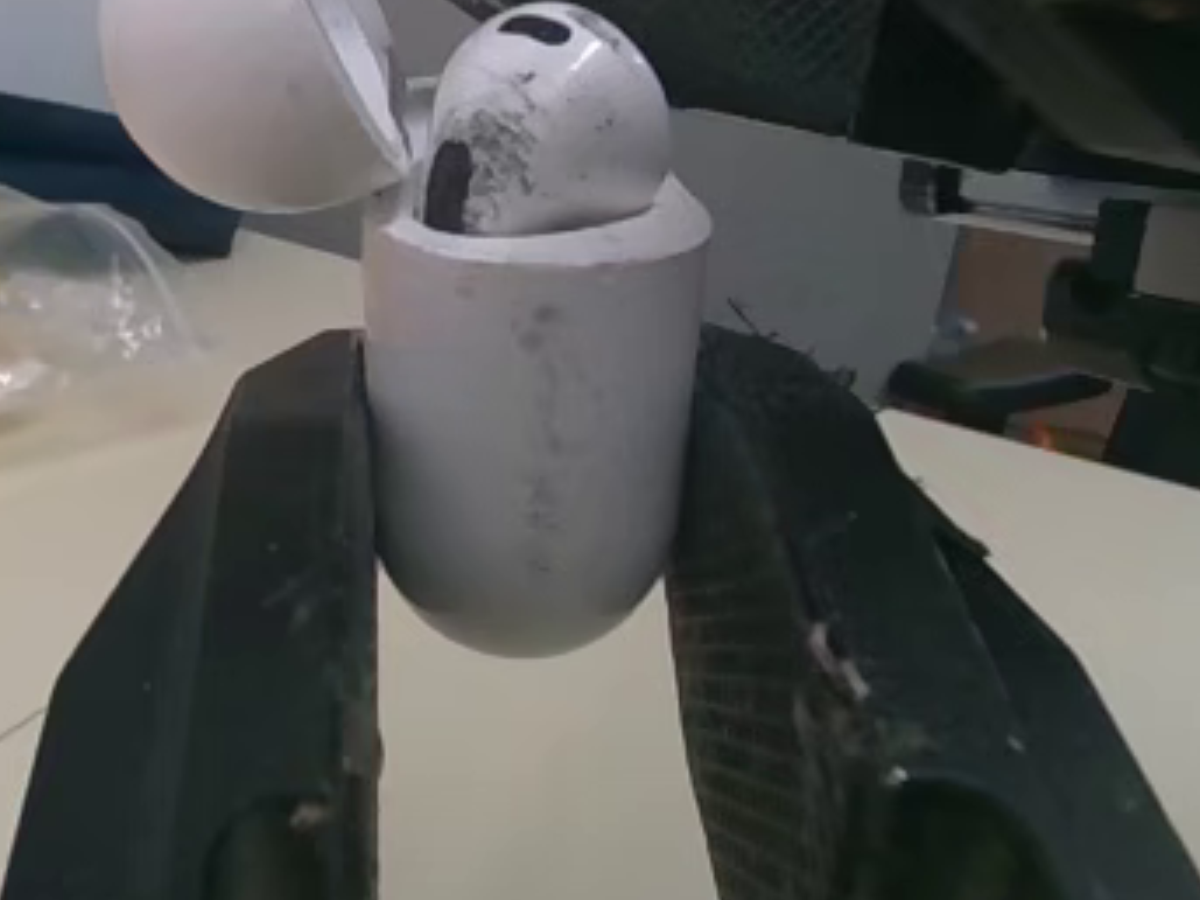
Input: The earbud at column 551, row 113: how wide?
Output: 1.3 cm
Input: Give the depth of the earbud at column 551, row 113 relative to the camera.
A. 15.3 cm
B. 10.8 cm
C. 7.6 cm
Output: C
